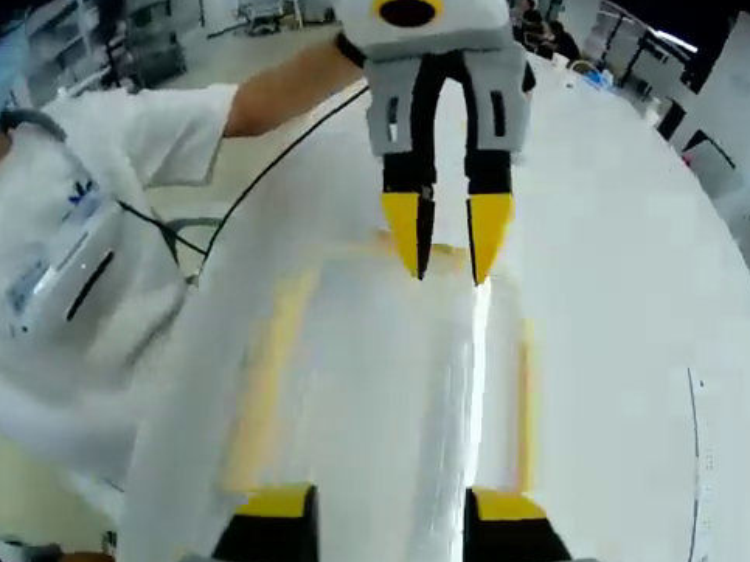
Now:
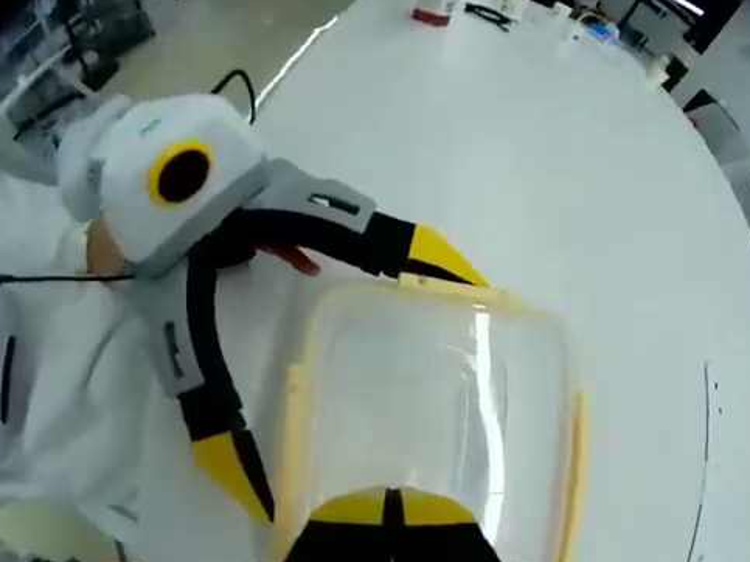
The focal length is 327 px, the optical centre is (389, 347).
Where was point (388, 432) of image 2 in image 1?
[371, 381]
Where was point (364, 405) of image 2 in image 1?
[352, 358]
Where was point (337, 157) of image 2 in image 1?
[347, 181]
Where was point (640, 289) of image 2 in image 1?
[612, 291]
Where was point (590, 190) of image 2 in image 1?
[565, 211]
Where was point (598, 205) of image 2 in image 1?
[571, 223]
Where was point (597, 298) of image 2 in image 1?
[566, 294]
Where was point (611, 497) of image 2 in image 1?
[591, 472]
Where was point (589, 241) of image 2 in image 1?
[560, 250]
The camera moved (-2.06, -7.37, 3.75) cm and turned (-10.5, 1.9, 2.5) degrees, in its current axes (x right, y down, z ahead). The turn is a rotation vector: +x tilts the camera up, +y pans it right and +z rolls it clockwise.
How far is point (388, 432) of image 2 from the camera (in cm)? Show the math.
Match in image 1: (371, 381)
Lens distortion: small
Without the rotation = (371, 381) rotated by (10.5, -1.9, -2.5) degrees = (360, 322)
Disparity in y = 322 - 432 = -110 px
Pixels from centre = 322 - 347 = -25 px
Depth = (focal length * move down - pixels from centre * move ahead) / disparity = (327 * (-7.37) - (-25) * 3.75) / (-110) = (-2409.99 - (-93.75)) / (-110) = -2316.24 / (-110) = 21.1 cm
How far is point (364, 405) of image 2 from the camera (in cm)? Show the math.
Match in image 1: (352, 358)
Lens distortion: small
Without the rotation = (352, 358) rotated by (10.5, -1.9, -2.5) degrees = (340, 300)
Disparity in y = 300 - 405 = -105 px
Pixels from centre = 300 - 347 = -47 px
Depth = (focal length * move down - pixels from centre * move ahead) / disparity = (327 * (-7.37) - (-47) * 3.75) / (-105) = (-2409.99 - (-176.25)) / (-105) = -2233.74 / (-105) = 21.3 cm
